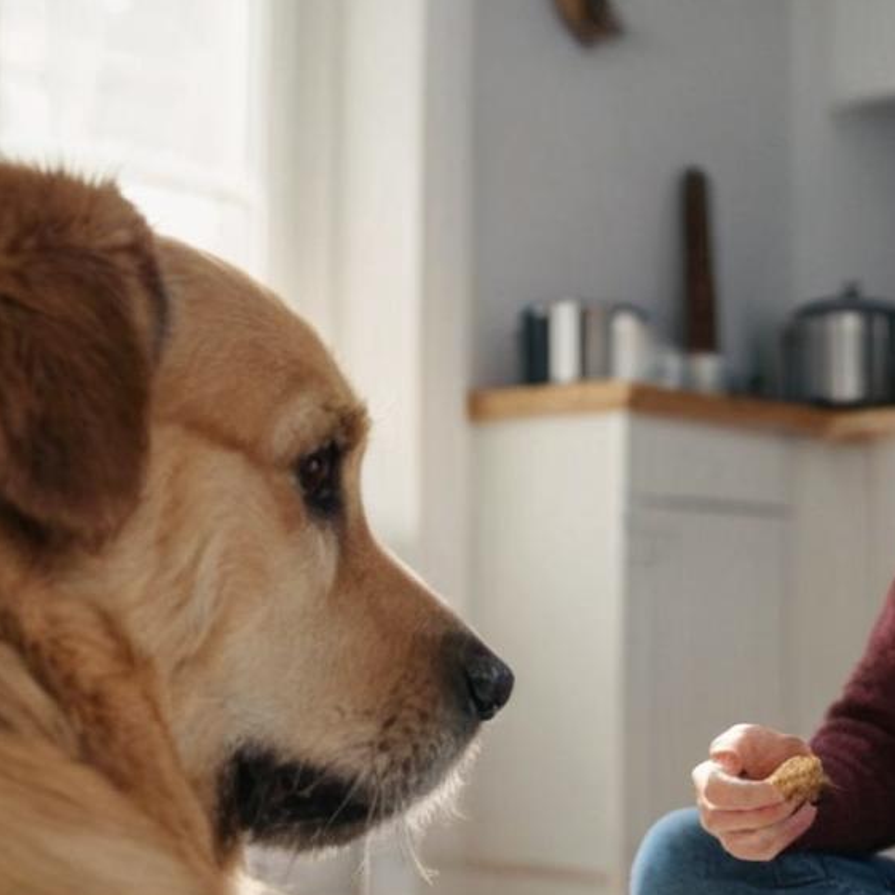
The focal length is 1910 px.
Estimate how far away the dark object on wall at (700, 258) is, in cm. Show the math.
Edges: (696, 166), (701, 353)
Actual span ≈ 39.7 cm
Apparent span = √((701 - 696)² + (353 - 166)²) = 187 px
Distance from the camera = focal length · actual span / apparent span = 1910 · 39.7 / 187 = 405.5 cm
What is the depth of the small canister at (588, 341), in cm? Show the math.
Edges: (517, 344), (659, 339)
Actual span ≈ 26.7 cm
Apparent span = √((659 - 517)² + (344 - 339)²) = 142 px
Distance from the camera = focal length · actual span / apparent span = 1910 · 26.7 / 142 = 359.1 cm
